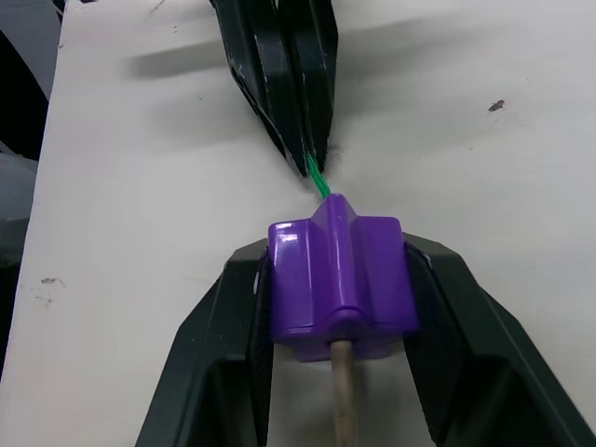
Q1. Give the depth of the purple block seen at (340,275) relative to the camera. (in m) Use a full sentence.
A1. Along the camera's viewing axis, the purple block seen at (340,275) is 0.072 m out.

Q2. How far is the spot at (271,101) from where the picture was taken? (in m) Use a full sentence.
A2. The range from the camera to the spot at (271,101) is 0.106 m.

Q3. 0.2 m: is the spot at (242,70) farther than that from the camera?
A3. No.

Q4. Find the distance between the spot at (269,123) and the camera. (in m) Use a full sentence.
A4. From where the picture was taken, the spot at (269,123) is about 0.110 m away.

